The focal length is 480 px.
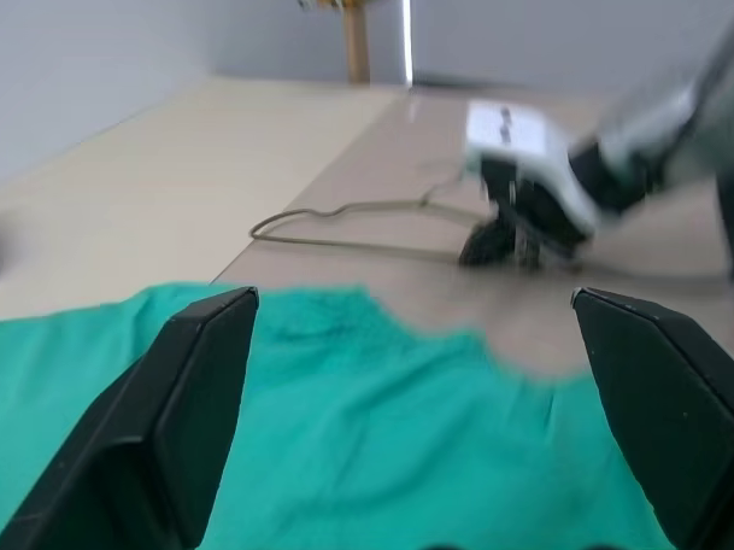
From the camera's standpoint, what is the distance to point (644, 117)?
272 millimetres

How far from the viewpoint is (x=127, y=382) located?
2.59 inches

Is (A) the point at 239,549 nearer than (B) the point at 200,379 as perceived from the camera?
No

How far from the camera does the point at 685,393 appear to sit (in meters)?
0.07

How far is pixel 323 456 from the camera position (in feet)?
0.79

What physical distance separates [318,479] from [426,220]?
0.837ft

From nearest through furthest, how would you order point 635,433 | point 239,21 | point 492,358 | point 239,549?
point 635,433 < point 239,549 < point 492,358 < point 239,21

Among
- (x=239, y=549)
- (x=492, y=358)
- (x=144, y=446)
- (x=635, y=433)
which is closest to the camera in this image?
(x=144, y=446)

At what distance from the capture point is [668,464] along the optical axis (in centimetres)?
7.2

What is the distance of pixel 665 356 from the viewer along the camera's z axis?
73 millimetres

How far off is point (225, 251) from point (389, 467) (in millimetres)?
254

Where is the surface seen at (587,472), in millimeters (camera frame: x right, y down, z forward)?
(108, 97, 228)

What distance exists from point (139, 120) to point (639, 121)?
0.65m

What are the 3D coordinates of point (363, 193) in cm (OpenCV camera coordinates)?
(-0.4, -8.0, 47.4)

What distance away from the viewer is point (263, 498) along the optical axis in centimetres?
23.0

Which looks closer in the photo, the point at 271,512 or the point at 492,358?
the point at 271,512

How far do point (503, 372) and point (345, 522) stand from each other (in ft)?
0.38

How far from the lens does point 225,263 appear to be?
40.4 cm

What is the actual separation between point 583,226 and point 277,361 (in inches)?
8.38

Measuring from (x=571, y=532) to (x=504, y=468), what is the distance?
1.53 inches

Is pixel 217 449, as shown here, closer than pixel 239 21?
Yes

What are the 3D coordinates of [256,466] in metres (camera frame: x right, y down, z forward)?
(-0.057, 0.099, 0.242)

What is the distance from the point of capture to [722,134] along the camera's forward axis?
0.816 feet
